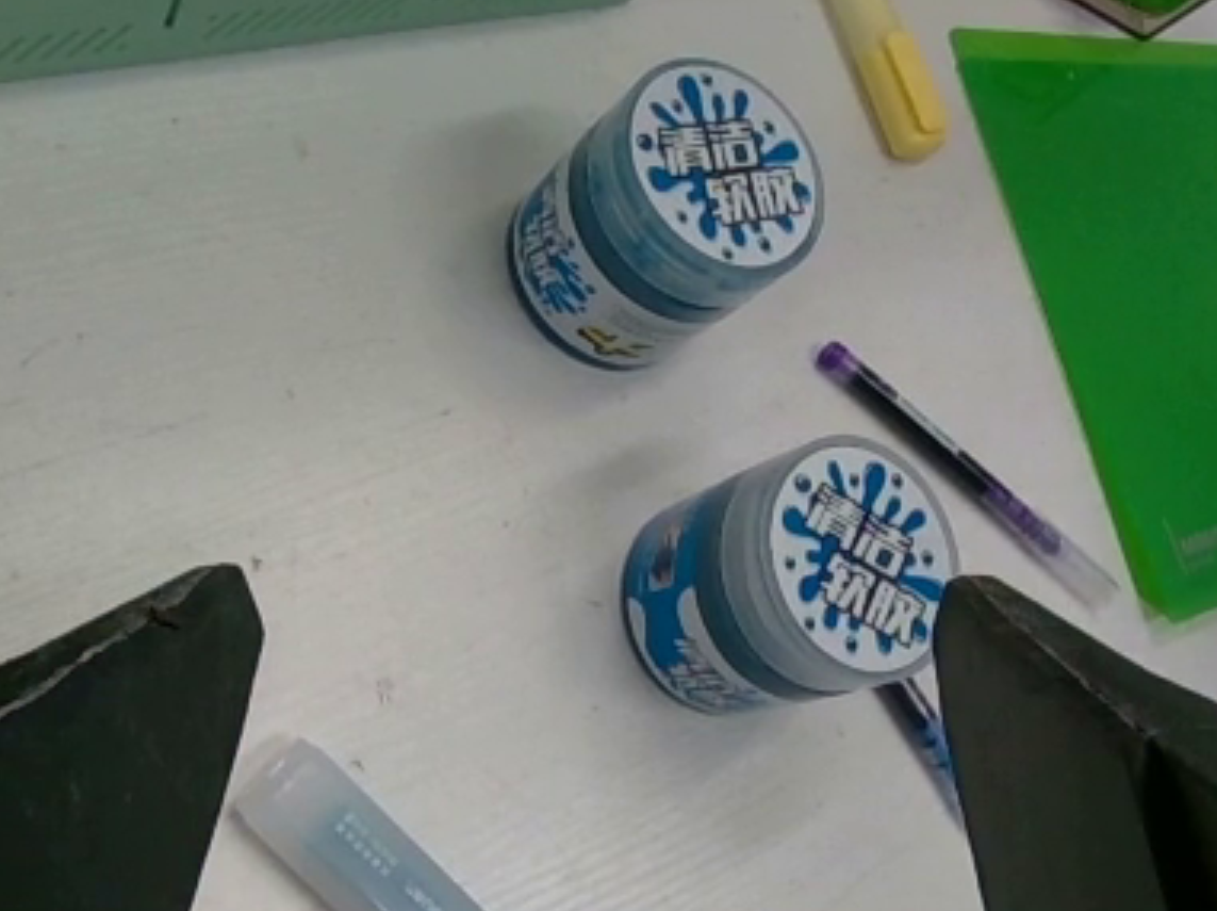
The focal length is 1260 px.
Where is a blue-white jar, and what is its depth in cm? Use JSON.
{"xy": [790, 583], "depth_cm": 30.2}
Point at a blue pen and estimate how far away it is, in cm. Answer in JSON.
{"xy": [908, 717], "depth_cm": 39.3}
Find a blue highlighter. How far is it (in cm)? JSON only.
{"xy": [314, 816], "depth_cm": 29.4}
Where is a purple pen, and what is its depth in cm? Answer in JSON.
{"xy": [1074, 567], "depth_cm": 45.3}
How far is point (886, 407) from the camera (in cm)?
42.4
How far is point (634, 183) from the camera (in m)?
0.316
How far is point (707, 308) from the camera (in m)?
0.341
